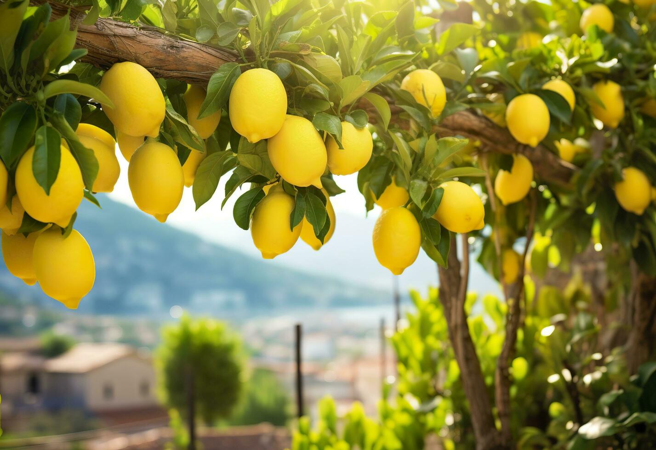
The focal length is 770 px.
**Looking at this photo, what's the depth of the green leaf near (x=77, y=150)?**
~81 cm

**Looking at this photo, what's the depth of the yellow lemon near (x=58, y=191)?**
~79 cm

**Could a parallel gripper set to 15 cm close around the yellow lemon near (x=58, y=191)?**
yes

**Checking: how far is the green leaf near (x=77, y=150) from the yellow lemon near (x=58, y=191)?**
~5 cm

